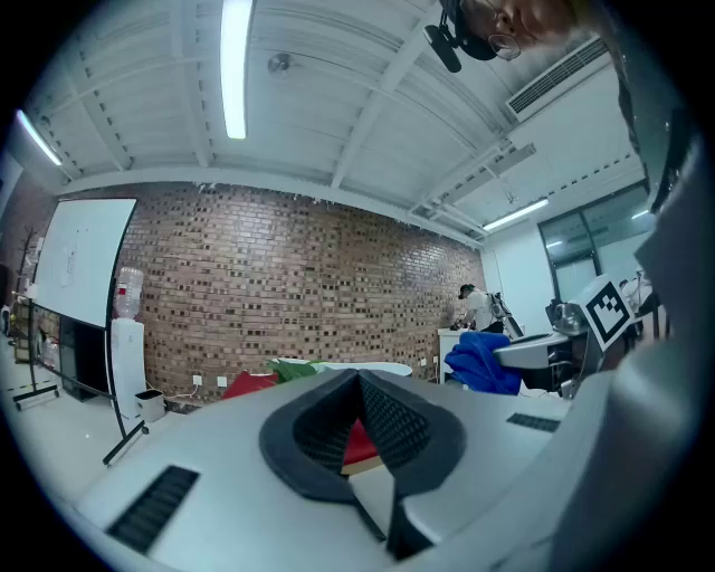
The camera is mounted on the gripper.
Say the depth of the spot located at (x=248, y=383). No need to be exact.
Around 26 inches.

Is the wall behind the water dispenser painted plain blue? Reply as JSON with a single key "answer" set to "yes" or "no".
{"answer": "no"}

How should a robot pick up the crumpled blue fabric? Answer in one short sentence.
Pinch a raised fold and lift it slowly so it doesn't snag on anything nearby.

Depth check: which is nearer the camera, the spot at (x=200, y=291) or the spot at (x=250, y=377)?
The spot at (x=250, y=377) sits closer.

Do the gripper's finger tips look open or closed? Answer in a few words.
Closed, tips together

